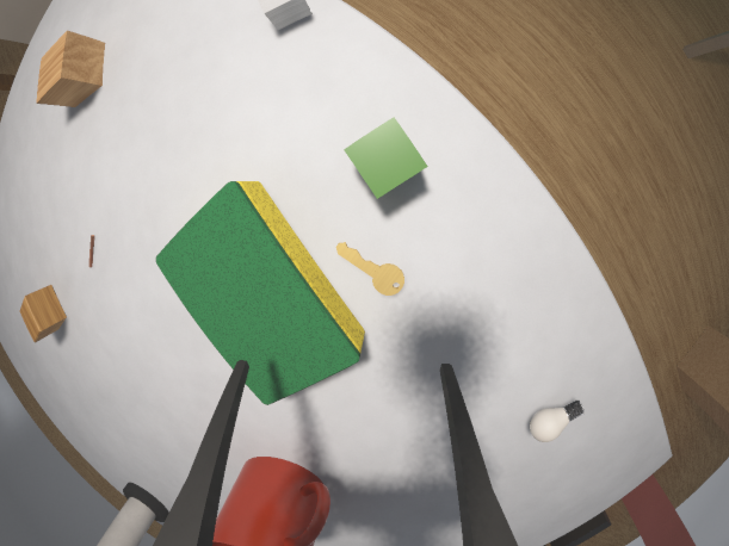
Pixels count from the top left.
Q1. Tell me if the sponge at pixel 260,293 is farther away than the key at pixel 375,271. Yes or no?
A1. no

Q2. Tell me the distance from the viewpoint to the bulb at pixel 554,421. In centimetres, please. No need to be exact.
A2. around 17 centimetres

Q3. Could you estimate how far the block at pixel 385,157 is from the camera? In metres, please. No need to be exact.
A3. around 0.13 metres

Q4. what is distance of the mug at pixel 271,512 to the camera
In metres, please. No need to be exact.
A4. around 0.18 metres

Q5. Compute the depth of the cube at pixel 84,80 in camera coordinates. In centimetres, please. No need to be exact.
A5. around 13 centimetres

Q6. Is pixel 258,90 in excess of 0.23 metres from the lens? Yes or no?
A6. no

